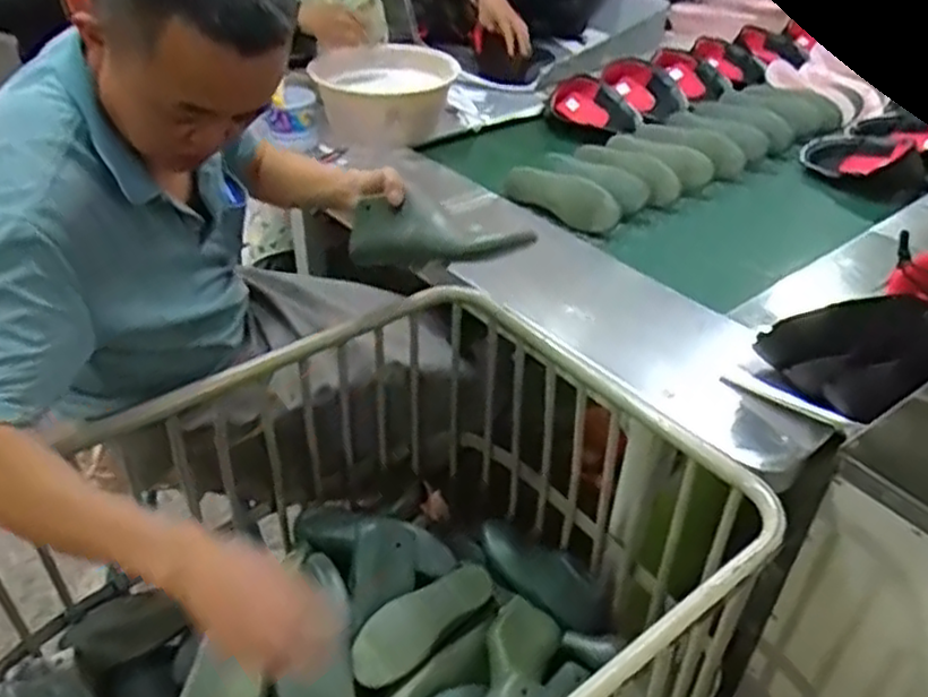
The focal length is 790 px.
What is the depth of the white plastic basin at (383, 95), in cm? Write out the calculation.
Opposite edges: (306, 71), (460, 71)
Physical span ~ 31.3 cm
Span in pixels = 460 - 306 = 154 px
Depth = focal length * physical span / span in pixels = 790 * 31.3 / 154 = 160.6 cm
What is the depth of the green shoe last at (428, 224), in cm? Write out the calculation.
Opposite edges: (350, 233), (536, 233)
Physical span ~ 23.9 cm
Span in pixels = 536 - 350 = 186 px
Depth = focal length * physical span / span in pixels = 790 * 23.9 / 186 = 101.5 cm
